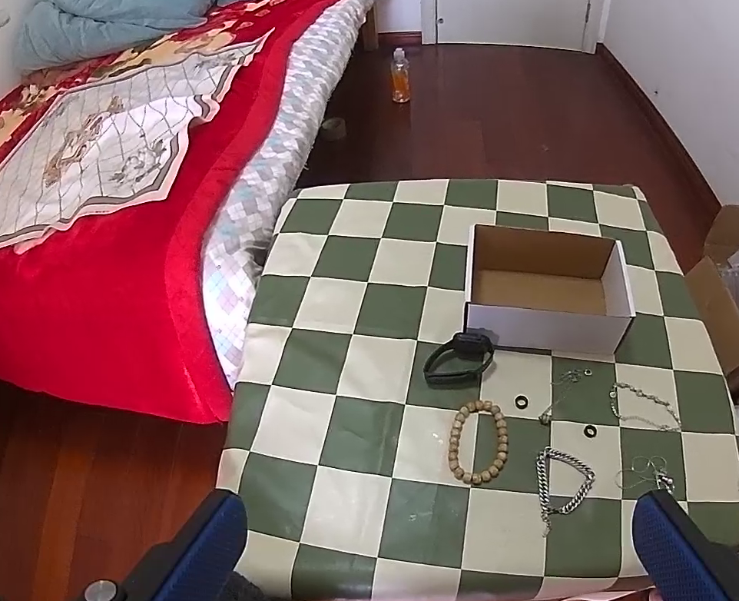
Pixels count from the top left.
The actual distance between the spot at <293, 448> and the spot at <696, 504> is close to 16.7 in.
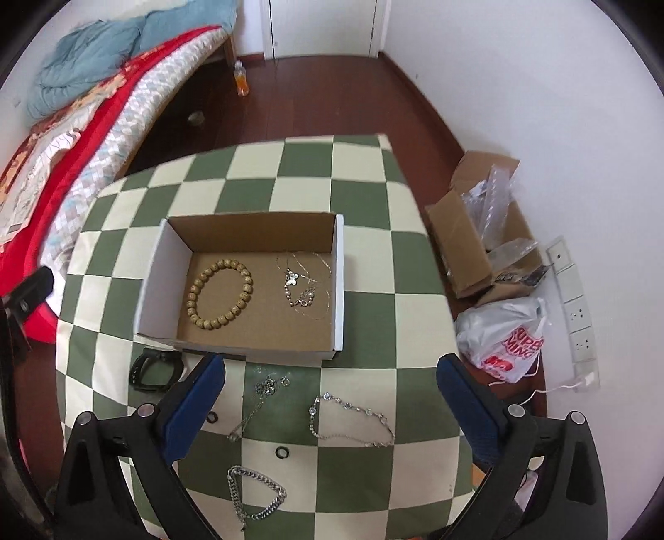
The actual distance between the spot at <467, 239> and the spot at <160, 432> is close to 28.9 in.
